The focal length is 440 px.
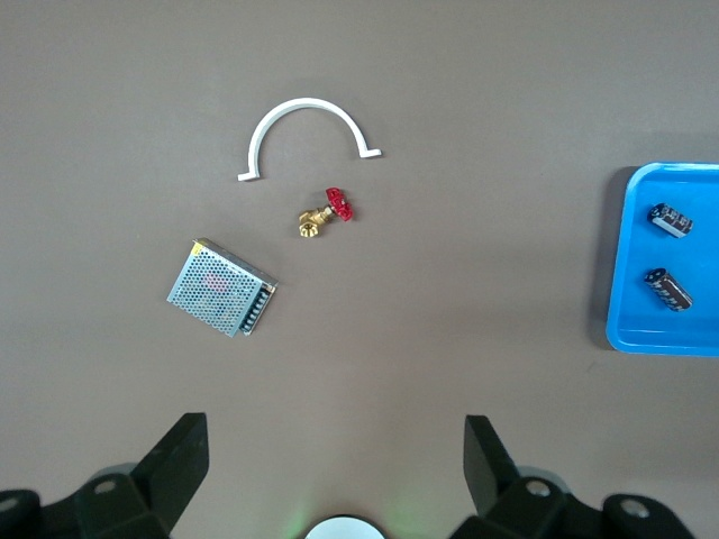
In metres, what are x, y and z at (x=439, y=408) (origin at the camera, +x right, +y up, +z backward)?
(0.119, -0.208, -0.675)

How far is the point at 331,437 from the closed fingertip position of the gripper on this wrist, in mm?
565

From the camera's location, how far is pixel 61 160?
62.9 centimetres

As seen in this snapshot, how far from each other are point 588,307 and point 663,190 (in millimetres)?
190

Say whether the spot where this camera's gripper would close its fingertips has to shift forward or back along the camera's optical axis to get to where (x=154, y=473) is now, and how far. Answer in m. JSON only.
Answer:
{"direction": "back", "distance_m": 0.049}

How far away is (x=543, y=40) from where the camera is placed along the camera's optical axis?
57.3cm

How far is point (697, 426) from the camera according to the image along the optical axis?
66.3 cm

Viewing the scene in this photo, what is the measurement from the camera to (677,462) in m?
0.674

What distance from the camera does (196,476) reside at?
0.471ft

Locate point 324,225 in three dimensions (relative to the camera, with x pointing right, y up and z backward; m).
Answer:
(-0.056, 0.071, -0.631)

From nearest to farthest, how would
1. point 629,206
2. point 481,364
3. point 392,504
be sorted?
point 629,206 < point 481,364 < point 392,504

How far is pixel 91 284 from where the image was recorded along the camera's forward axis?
2.176 ft

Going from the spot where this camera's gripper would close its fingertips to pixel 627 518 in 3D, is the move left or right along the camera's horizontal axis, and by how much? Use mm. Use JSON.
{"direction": "right", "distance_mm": 67}

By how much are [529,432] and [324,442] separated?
32.4 centimetres

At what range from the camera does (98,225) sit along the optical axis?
64.6cm

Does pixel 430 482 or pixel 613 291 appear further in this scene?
pixel 430 482

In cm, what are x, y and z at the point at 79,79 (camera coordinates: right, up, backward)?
(-40.0, 27.5, -60.8)

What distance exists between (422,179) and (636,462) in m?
0.554

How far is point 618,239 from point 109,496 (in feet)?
2.221

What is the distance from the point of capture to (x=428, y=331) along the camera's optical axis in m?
0.653

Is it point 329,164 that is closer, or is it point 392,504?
point 329,164

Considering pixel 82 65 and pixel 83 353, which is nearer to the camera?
pixel 82 65

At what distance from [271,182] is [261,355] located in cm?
26.3

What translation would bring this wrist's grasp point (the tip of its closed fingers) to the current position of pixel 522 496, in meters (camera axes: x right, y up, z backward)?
(0.048, 0.010, 0.062)

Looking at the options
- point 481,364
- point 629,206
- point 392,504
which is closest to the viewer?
point 629,206

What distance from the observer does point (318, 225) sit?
1.976 feet

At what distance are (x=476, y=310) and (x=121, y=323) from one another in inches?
21.45
